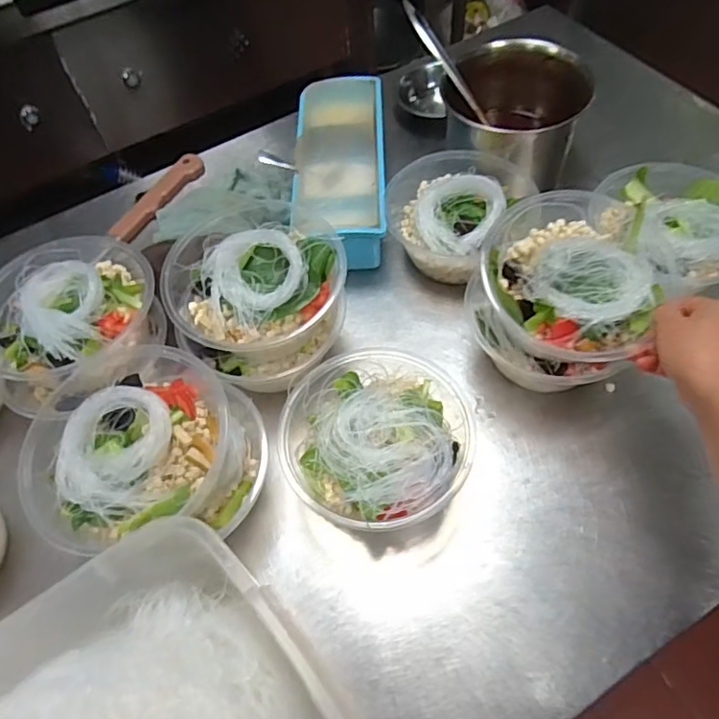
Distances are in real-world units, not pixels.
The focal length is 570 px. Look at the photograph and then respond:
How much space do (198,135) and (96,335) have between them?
128.5 cm

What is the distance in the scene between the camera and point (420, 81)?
81.4 centimetres

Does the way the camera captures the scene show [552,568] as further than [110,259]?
No

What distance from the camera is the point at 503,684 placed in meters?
0.453

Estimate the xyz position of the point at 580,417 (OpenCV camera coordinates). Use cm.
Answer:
(22.0, 5.8, 57.1)

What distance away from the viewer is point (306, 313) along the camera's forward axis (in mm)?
528

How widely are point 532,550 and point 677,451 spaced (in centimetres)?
16.8

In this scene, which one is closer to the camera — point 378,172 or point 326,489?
point 326,489

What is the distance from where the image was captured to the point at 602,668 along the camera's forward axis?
450 millimetres

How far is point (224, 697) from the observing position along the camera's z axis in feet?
1.216

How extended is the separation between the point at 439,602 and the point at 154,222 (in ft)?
1.843

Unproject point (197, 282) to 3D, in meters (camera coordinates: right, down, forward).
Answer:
(-0.155, -0.073, 0.547)

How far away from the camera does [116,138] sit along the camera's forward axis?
1.401 m

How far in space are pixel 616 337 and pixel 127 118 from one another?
134.4 cm

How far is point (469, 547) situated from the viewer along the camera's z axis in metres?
0.519

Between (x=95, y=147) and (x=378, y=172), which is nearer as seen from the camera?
(x=378, y=172)

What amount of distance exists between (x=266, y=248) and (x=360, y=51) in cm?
125.1

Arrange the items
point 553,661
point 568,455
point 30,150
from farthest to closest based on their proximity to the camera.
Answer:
1. point 30,150
2. point 568,455
3. point 553,661

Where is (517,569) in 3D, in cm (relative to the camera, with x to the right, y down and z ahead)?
(13.7, 18.2, 49.8)

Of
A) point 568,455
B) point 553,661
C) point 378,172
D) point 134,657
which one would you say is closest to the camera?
point 134,657

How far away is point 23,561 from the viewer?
1.776 feet

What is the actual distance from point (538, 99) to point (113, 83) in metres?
1.082

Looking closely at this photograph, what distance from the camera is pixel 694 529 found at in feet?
1.640
